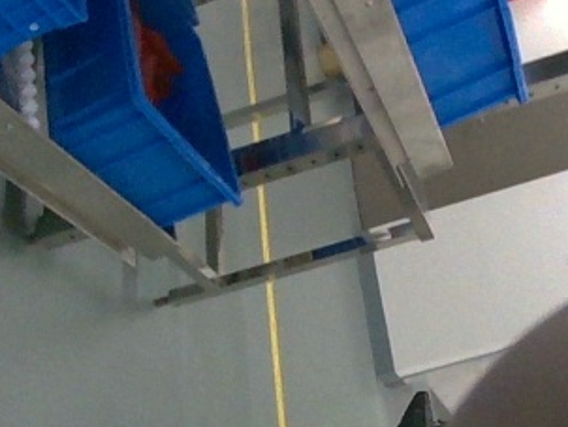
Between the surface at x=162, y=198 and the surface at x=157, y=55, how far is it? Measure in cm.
32.8 centimetres.
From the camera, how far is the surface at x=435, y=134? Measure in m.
1.199 metres.
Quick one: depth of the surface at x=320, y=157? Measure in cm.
145.5 centimetres.
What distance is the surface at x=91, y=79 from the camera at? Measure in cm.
123.2 centimetres.
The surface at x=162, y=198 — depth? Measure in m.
1.363 metres.
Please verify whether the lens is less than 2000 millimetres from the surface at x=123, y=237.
Yes.
